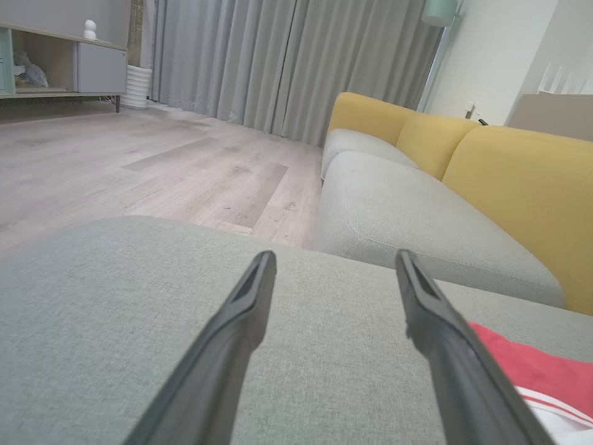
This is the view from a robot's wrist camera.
(1) Give me the depth of the yellow backrest @ (587,203). Reply in plain English.
Solution: The estimated depth of the yellow backrest @ (587,203) from the camera is 666 mm.
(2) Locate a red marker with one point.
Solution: I can't answer that: there isn't a red marker in the photo.
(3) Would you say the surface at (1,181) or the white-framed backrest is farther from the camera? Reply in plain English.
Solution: I can't see the white-framed backrest here.
(4) Which one is more in the foreground, the surface at (283,141) or the surface at (558,358)? Reply in plain English.
Solution: The surface at (283,141) and the surface at (558,358) differ in depth, and the closer of them is the surface at (558,358).
(5) Measure the straight-line distance from the surface at (285,90) to the low cabinet @ (31,62). Reply in plain English.
Solution: Straight-line distance, the surface at (285,90) to the low cabinet @ (31,62): 2153 mm.
(6) From the camera's point of view, which is nearer: the surface at (424,303) or the surface at (203,94)? Reply in plain English.
Solution: Of the surface at (424,303) and the surface at (203,94), the one in front from the camera's view is the surface at (424,303).
